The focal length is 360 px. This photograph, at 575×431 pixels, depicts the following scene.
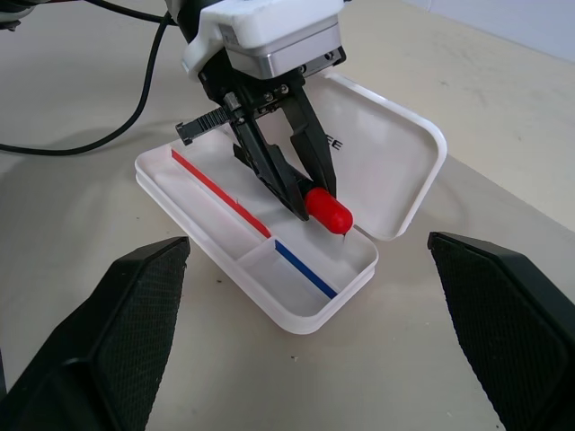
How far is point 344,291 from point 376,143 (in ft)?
0.33

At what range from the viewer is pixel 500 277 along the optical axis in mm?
70

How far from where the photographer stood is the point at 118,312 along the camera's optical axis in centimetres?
6.2

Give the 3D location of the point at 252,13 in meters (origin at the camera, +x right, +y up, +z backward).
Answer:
(-0.011, 0.076, -0.133)

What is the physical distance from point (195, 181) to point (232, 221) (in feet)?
0.18

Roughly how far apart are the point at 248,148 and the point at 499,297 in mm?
176

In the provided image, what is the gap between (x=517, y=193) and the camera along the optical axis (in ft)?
1.11

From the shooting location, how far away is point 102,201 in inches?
11.36

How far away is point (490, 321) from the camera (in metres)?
0.07

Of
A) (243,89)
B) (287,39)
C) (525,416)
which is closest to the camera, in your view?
(525,416)

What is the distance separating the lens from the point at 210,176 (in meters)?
0.32

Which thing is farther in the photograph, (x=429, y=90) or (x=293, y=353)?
(x=429, y=90)

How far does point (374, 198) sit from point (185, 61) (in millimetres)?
154

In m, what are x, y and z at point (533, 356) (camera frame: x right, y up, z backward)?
(0.043, -0.025, -0.061)

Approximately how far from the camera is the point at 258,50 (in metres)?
0.14

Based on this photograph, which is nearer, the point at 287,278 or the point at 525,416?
the point at 525,416

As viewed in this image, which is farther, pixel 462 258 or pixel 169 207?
pixel 169 207

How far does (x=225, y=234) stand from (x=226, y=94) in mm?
108

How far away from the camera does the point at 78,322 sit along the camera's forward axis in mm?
61

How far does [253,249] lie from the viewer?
25.7 centimetres

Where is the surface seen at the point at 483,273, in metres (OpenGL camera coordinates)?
(0.043, -0.013, -0.076)

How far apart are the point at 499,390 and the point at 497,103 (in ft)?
1.65

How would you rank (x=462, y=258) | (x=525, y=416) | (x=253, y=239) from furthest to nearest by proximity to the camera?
1. (x=253, y=239)
2. (x=462, y=258)
3. (x=525, y=416)
